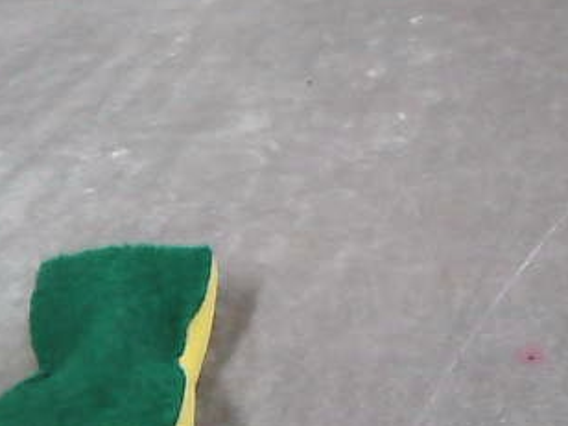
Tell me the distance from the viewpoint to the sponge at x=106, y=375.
Measured from the camera, the sponge at x=106, y=375 is 0.259 m away.
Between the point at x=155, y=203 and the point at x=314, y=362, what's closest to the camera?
Between the point at x=155, y=203 and the point at x=314, y=362, the one more in the foreground is the point at x=314, y=362.
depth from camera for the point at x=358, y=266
The range from the camera to the point at x=358, y=266 is 0.348 m.
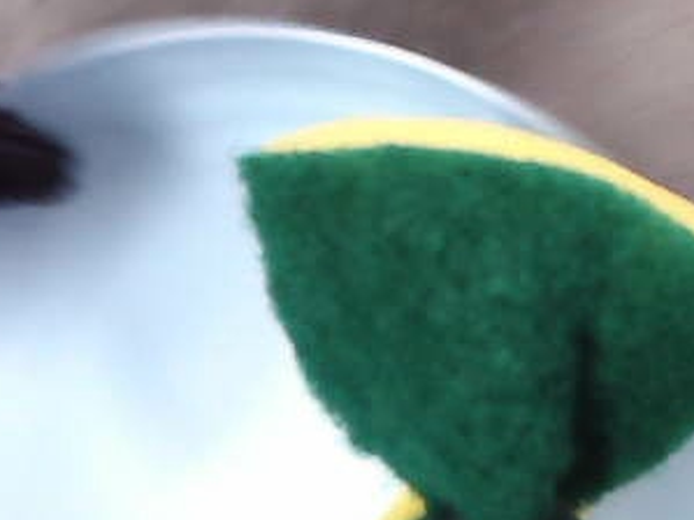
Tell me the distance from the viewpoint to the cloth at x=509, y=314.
Measured from the camera, the cloth at x=509, y=314 is 0.119 m away.
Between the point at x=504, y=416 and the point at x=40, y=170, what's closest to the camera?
Between the point at x=504, y=416 and the point at x=40, y=170, the one more in the foreground is the point at x=504, y=416.
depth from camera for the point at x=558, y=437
The range from the camera to the point at x=558, y=437 is 0.117 m.
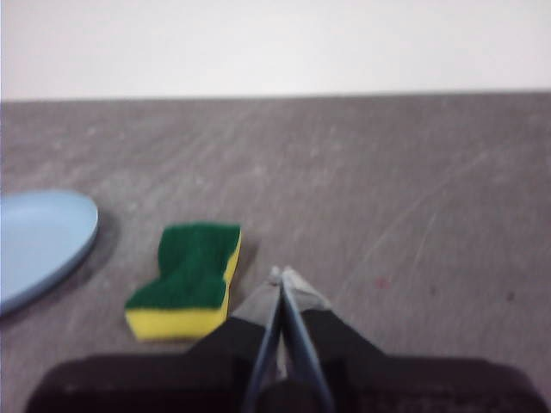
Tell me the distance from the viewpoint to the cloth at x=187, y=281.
Measured from the camera, the cloth at x=187, y=281 is 0.273 m away.
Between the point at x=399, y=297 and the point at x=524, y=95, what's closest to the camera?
Between the point at x=399, y=297 and the point at x=524, y=95, the one more in the foreground is the point at x=399, y=297.
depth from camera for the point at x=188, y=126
The range from the camera to the point at x=188, y=126 is 0.672 m.
